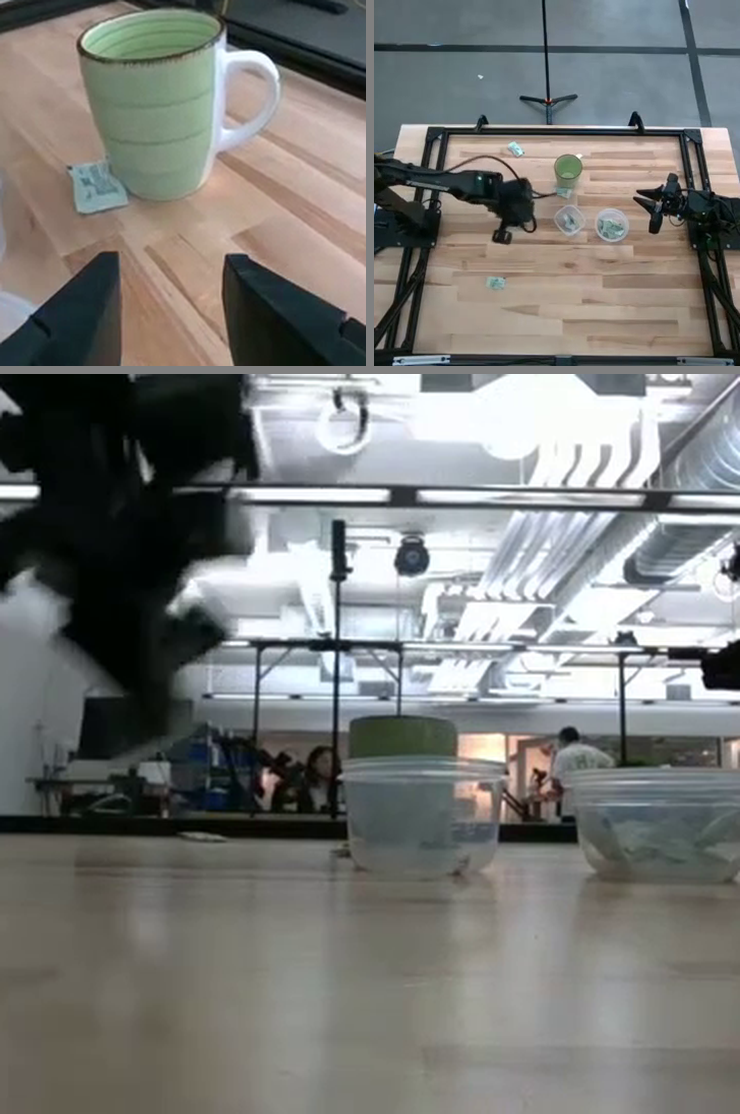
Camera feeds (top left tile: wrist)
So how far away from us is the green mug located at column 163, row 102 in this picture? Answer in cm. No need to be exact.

Estimated at 29cm.

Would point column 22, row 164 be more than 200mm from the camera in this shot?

Yes

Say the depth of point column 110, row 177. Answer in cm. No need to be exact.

Estimated at 36cm.

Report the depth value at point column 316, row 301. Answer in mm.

It's 84mm away.

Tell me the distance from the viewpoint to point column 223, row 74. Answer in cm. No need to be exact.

The camera is 30cm from point column 223, row 74.

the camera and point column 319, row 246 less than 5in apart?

No

